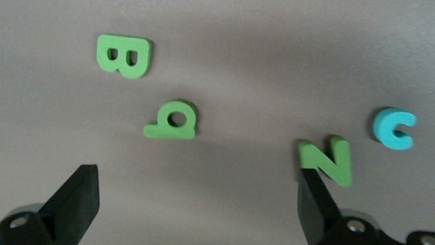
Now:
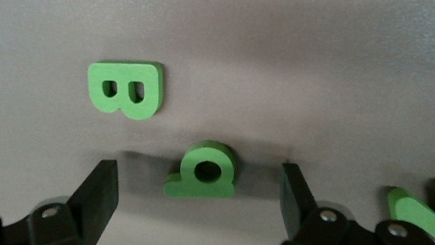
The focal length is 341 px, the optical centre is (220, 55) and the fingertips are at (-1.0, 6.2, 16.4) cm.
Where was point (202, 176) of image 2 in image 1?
[172, 122]
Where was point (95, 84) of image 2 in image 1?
[101, 50]
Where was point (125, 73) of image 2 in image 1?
[125, 44]
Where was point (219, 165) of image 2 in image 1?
[186, 115]
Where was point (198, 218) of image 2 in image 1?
[166, 154]
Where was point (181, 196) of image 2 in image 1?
[155, 136]
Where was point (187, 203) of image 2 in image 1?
[159, 141]
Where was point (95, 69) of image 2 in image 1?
[102, 39]
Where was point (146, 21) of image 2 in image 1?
[143, 9]
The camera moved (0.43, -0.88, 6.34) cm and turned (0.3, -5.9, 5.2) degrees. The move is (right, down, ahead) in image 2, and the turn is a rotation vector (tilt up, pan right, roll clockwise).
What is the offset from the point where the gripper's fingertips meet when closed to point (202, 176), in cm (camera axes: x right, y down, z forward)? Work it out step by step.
In image 1: (172, 122)
Lens distortion: small
Corrected for the turn = (172, 122) rotated by (-0.3, 5.9, -5.2) degrees = (214, 126)
Shift in y = 126 − 176 = -50 px
Pixels from centre = 126 − 55 = 71 px
Depth = (focal length × move down − pixels from centre × move ahead) / shift = (341 × (-0.88) − 71 × 6.34) / (-50) = (-300.08 − 450.14) / (-50) = -750.22 / (-50) = 15.0 cm
Right of the camera = (x − centre x) × depth / focal length = (202 − 220) × 15.0 / 341 = -0.8 cm
Down from the camera = (y − centre y) × depth / focal length = (176 − 55) × 15.0 / 341 = 5.3 cm
From the fingertips = (right, down, depth) − fingertips = (-0.8, 5.3, 15.0) − (-1.0, 6.2, 16.4) = (0.2, -0.9, -1.4) cm
If I closed now, would that point be between the fingertips? maybe
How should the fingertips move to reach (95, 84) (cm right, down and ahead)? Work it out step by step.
In image 1: (101, 50)
Lens distortion: small
Corrected for the turn = (101, 50) rotated by (-0.3, 5.9, -5.2) degrees = (139, 61)
Shift in x = 139 − 95 = 44 px
Pixels from centre = 139 − 220 = -81 px
Depth = (focal length × move right − pixels from centre × move ahead) / shift = (341 × 0.43 − (-81) × 6.34) / 44 = (146.63 − (-513.54)) / 44 = 660.17 / 44 = 15.0 cm
Right of the camera = (x − centre x) × depth / focal length = (95 − 220) × 15.0 / 341 = -5.5 cm
Down from the camera = (y − centre y) × depth / focal length = (84 − 55) × 15.0 / 341 = 1.3 cm
From the fingertips = (right, down, depth) − fingertips = (-5.5, 1.3, 15.0) − (-1.0, 6.2, 16.4) = (-4.5, -4.9, -1.4) cm
If I closed now, would that point be between the fingertips? no
